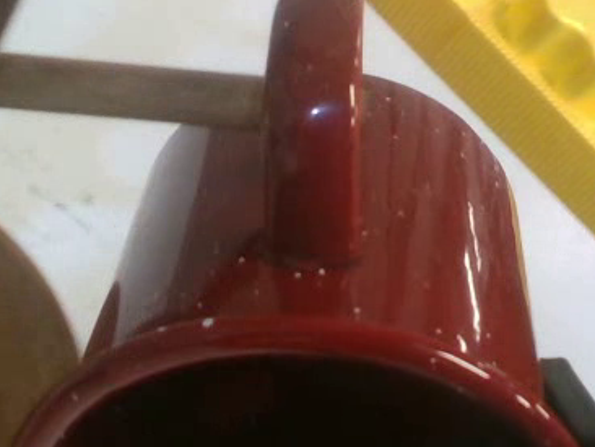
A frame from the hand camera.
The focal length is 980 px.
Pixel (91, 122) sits 37.2 cm from the camera.
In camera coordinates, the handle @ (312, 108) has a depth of 12.6 cm.
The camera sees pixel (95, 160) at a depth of 36.2 cm.
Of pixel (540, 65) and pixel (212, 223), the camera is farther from pixel (540, 65).
